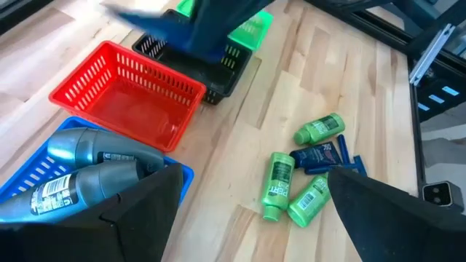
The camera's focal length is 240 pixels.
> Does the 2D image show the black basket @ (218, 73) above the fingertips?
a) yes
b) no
a) yes
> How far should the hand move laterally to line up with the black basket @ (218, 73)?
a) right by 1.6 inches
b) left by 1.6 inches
b) left by 1.6 inches
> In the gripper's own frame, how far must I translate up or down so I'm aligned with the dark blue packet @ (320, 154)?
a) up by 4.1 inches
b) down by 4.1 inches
b) down by 4.1 inches
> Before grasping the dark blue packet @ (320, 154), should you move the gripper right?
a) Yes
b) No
a) Yes
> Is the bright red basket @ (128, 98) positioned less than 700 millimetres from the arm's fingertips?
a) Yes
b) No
a) Yes
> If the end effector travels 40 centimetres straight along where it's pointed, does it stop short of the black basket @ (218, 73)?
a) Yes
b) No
b) No
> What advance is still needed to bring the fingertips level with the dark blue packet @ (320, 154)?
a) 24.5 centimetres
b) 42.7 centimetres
a) 24.5 centimetres
